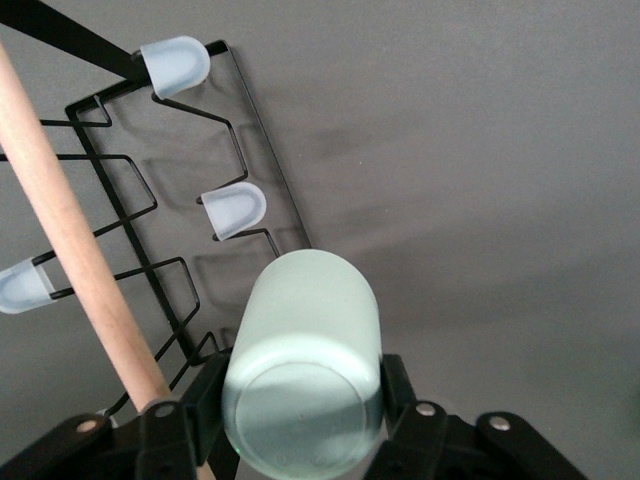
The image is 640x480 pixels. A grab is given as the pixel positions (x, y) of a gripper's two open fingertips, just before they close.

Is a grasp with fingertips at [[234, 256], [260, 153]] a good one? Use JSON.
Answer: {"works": true}

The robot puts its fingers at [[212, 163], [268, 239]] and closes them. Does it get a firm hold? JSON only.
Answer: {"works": true}

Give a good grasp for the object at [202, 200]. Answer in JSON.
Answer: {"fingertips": [[219, 161], [267, 239]]}

